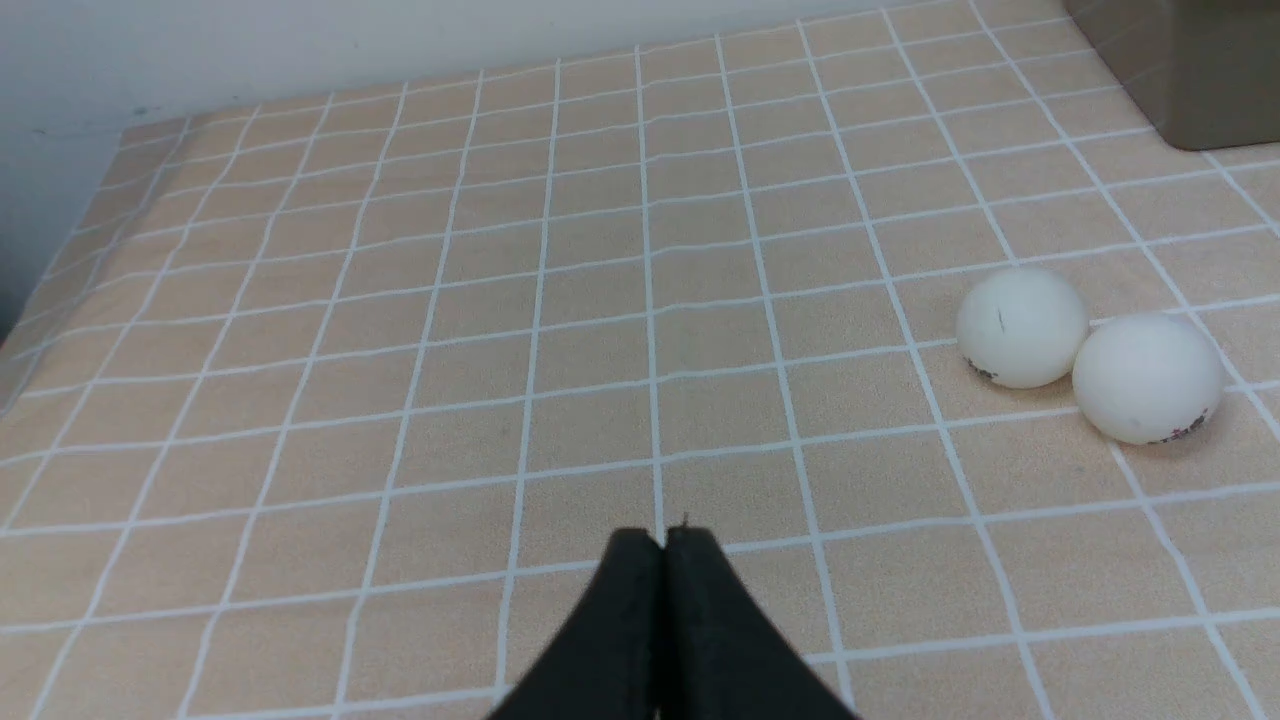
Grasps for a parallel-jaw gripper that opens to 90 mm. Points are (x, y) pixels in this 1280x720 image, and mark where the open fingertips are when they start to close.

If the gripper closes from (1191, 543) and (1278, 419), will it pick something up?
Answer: No

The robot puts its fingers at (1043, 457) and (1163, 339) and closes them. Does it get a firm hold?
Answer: Yes

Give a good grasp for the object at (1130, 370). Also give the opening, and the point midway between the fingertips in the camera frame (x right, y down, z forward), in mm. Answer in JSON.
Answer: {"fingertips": [[945, 425], [1096, 303]], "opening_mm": 78, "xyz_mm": [125, -3, 300]}

